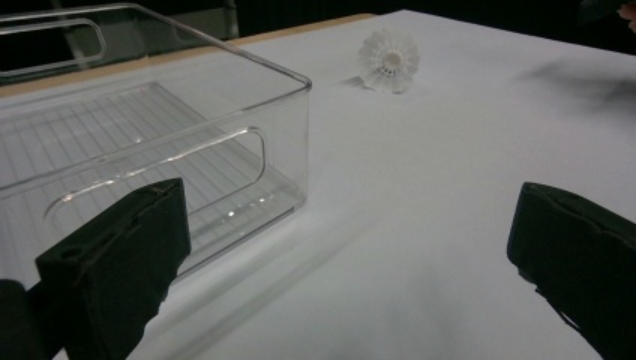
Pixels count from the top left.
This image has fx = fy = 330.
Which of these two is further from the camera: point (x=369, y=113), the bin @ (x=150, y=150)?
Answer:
Point (x=369, y=113)
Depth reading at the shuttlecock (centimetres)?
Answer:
33.4 cm
